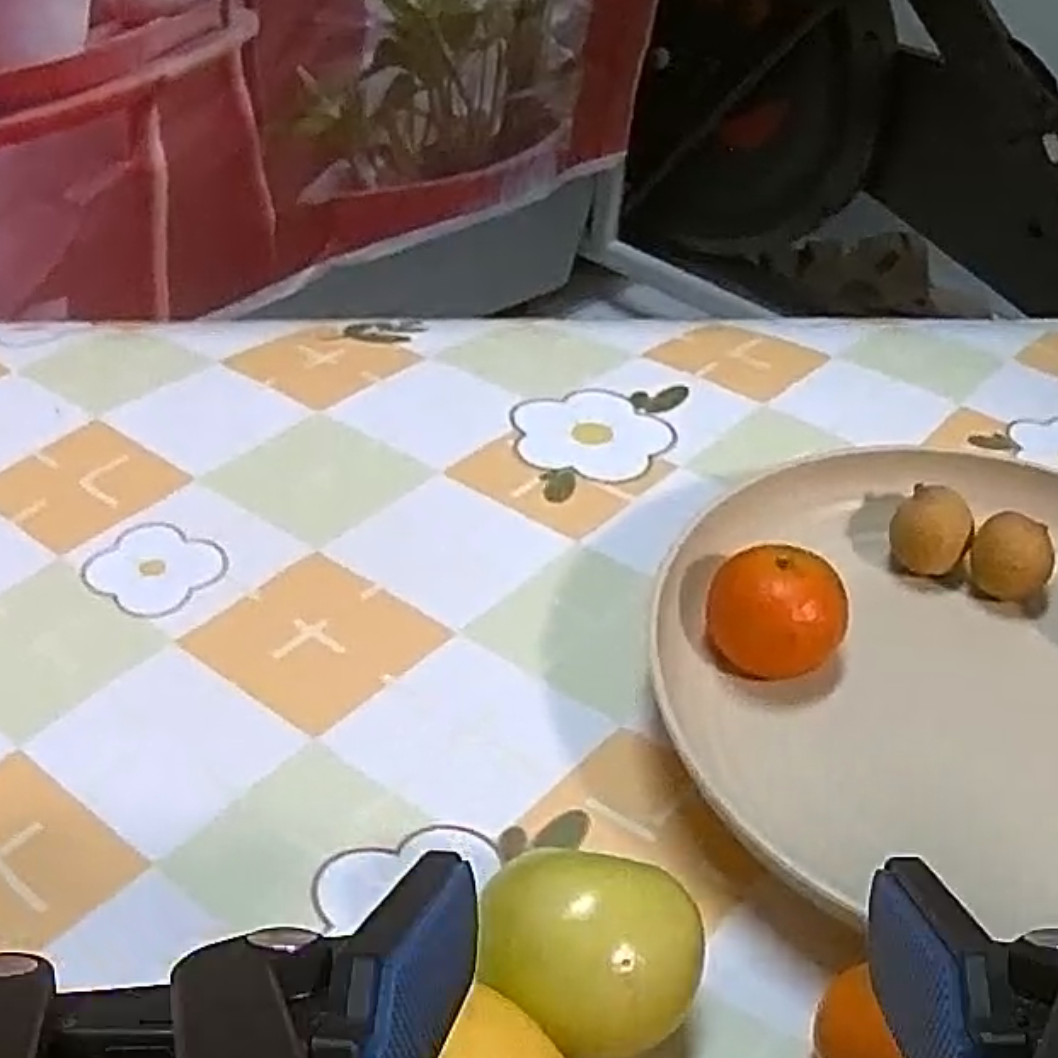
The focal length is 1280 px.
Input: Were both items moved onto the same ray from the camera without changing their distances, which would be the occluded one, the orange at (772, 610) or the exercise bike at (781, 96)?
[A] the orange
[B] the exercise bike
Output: [B] the exercise bike
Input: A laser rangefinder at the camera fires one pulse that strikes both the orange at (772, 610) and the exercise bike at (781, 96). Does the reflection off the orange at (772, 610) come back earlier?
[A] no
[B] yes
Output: [B] yes
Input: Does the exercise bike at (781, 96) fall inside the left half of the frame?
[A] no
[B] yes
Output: [A] no
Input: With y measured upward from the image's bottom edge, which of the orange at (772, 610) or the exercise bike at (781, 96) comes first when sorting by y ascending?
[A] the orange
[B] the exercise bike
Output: [A] the orange
